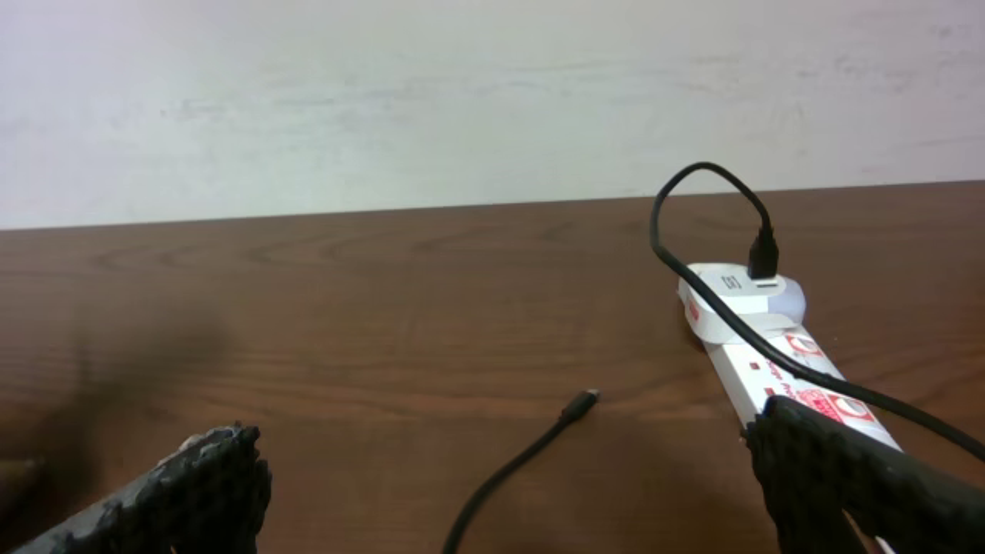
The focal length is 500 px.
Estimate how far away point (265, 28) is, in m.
0.534
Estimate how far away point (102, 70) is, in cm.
57.1
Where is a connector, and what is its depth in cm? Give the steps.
Pixel: (764, 253)
Edges: (763, 228), (763, 277)
Size in pixels = 277 - 228 = 49 px
True size: about 3.2 cm
Depth = focal length * true size / size in pixels = 500 * 3.2 / 49 = 32.7 cm
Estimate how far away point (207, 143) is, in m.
0.606
